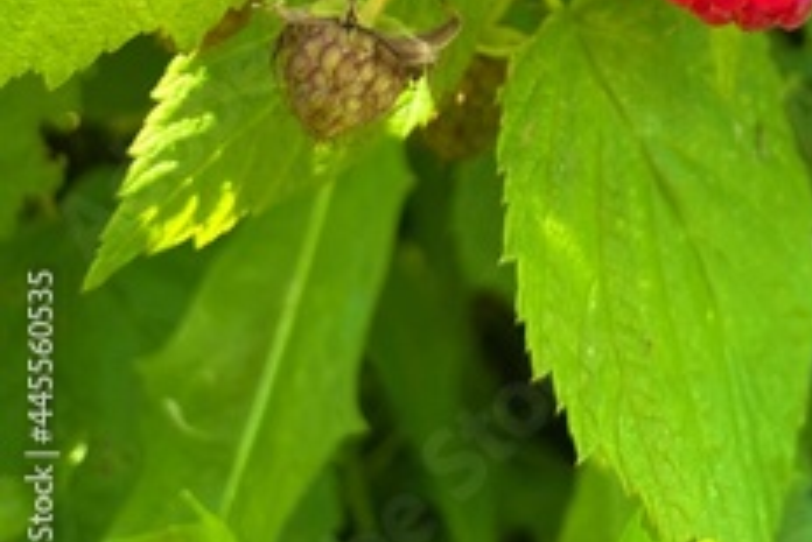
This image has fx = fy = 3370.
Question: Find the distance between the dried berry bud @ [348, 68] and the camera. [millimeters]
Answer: 213 mm

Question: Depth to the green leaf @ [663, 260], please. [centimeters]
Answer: 22.8 cm

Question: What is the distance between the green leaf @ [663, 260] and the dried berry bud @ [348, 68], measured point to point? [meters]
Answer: 0.028 m

